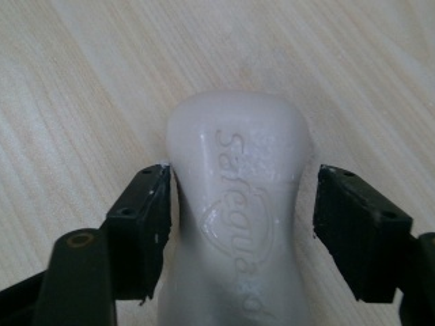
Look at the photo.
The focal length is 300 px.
camera-to-white waisted soap bar @ (239,197) distance ... 9.3 cm.
the white waisted soap bar @ (239,197) distance from the spot at pixel (413,42) ... 12.1 cm.
larger camera distance the spot at pixel (144,65) or the spot at pixel (231,162) ... The spot at pixel (144,65).
the spot at pixel (211,176) z distance from camera ... 9.4 cm.
the spot at pixel (343,236) camera range ... 8.0 cm.
closer to camera (the spot at pixel (335,227) vs the spot at pixel (413,42)) ... The spot at pixel (335,227).
line length the spot at pixel (231,162) to the spot at pixel (335,227) ... 3.6 cm.
the spot at pixel (297,98) range from camera ... 13.2 cm.
